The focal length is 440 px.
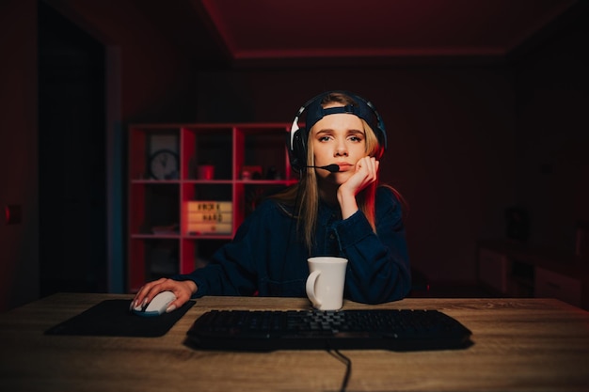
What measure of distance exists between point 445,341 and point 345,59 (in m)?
4.73

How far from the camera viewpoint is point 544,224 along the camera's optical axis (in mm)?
4469

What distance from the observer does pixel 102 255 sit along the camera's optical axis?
14.8 ft

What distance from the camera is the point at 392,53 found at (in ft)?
16.4

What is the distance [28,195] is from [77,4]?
119 centimetres

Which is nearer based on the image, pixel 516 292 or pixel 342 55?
pixel 516 292

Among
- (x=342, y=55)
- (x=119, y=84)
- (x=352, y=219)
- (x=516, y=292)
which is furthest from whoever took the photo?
(x=342, y=55)

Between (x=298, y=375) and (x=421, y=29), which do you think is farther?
(x=421, y=29)

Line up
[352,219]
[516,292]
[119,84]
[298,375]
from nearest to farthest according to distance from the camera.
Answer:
[298,375]
[352,219]
[119,84]
[516,292]

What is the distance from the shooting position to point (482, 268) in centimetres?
484

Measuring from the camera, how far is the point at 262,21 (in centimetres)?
419

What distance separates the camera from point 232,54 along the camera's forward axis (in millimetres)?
5008

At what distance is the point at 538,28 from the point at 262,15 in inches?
101

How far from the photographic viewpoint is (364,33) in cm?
448

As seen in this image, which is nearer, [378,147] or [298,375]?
[298,375]

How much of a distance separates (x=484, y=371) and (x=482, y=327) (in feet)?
0.77

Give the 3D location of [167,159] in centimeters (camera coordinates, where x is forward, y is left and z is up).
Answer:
(333, 96, 27)

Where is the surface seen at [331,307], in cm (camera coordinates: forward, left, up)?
(96, -8, -24)

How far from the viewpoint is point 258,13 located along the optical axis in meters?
4.02

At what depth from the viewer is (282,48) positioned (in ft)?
16.4

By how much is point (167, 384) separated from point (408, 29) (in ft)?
14.4

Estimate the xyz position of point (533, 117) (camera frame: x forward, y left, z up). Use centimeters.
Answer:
(478, -257, 85)

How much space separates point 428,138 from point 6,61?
4353mm
